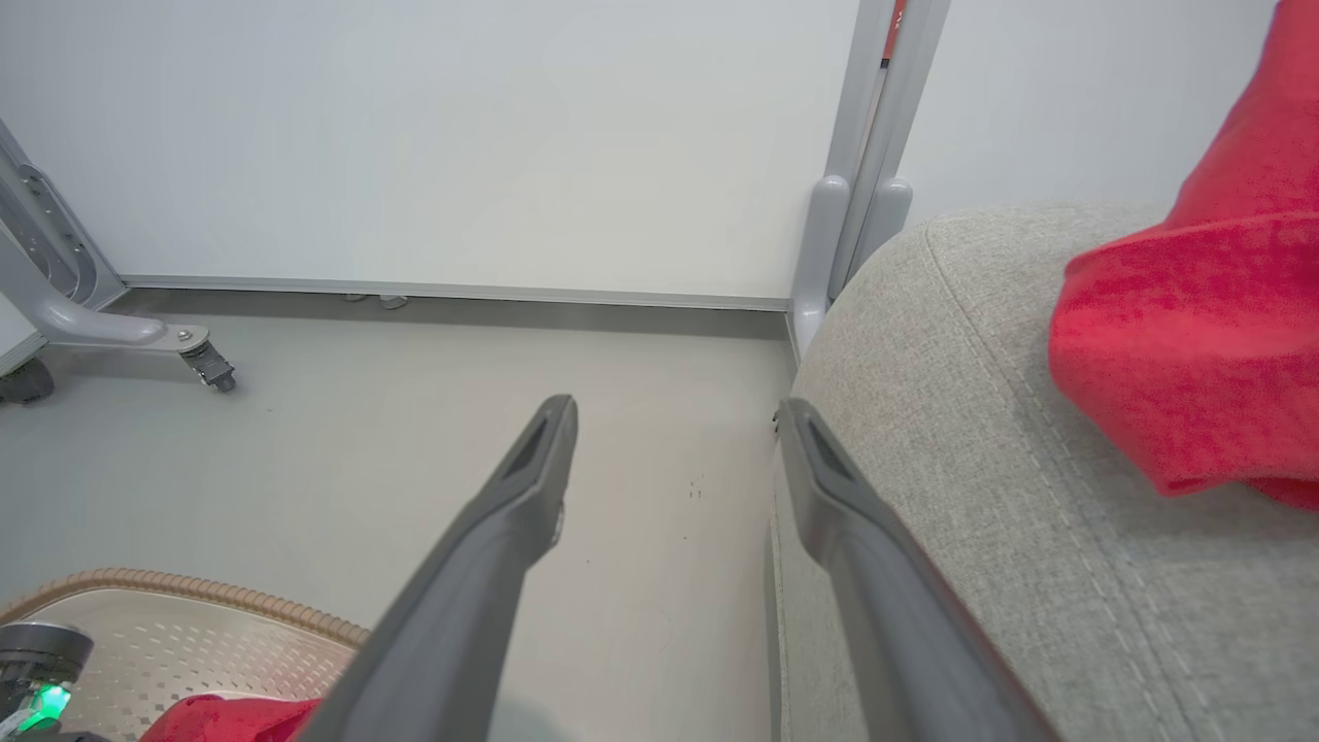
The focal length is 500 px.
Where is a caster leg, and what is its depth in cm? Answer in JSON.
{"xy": [206, 360], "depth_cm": 58.2}
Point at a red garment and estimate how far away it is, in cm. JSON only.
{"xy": [1195, 339], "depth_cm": 10.7}
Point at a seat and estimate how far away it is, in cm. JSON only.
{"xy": [978, 434], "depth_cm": 16.5}
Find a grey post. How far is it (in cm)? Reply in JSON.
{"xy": [856, 206], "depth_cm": 55.7}
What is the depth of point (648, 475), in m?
0.528
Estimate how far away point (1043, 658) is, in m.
0.119
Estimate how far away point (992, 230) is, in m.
0.234
